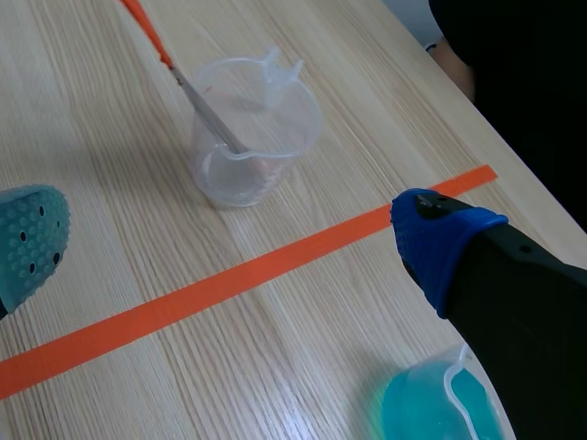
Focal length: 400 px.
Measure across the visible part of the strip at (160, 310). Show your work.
Real span ~ 1.9 cm
Opposite edges: (155, 299), (167, 325)
Span in the image = sqrt((167 - 155)**2 + (325 - 299)**2) = 29 px
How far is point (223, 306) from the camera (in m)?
0.284
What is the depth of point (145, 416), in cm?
23.4
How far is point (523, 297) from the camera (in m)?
0.071
